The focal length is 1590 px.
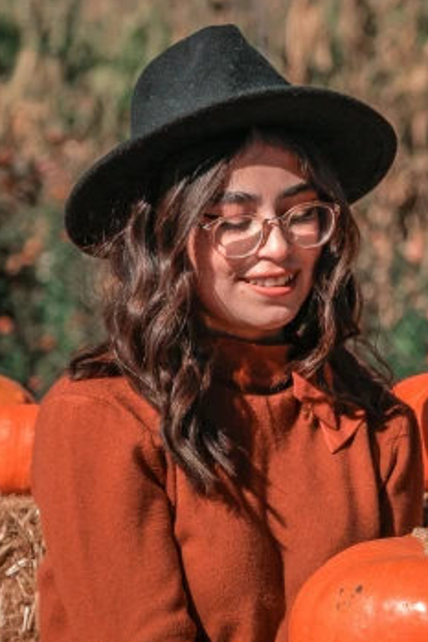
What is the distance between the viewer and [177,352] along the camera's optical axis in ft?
8.63

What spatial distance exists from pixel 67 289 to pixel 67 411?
4.52m

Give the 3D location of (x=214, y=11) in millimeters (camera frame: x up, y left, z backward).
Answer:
(1981, -5, -10443)

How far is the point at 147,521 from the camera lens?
249 cm

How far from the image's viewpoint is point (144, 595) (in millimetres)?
2430

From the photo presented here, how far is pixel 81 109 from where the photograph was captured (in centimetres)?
954

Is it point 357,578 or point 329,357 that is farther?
point 329,357

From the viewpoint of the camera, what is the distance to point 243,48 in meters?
2.76

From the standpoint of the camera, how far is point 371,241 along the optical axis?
7.73 m

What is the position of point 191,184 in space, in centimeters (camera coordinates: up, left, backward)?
(22, 4, -267)

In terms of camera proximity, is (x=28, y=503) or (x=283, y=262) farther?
(x=28, y=503)

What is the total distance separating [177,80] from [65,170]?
17.4ft

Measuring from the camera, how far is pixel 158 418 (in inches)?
101

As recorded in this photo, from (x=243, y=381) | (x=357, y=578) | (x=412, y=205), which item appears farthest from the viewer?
(x=412, y=205)

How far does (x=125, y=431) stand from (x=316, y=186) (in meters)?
0.54

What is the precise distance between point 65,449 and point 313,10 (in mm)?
6731

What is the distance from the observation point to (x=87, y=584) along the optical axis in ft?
8.01

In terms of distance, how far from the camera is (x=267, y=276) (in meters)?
2.65

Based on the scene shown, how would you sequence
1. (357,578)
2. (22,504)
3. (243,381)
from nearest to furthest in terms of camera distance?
(357,578)
(243,381)
(22,504)

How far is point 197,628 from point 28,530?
112 cm

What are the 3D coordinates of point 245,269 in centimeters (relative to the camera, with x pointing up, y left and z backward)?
(9, -5, -266)

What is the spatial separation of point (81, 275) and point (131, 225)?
4.19 meters

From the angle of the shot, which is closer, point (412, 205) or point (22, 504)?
point (22, 504)
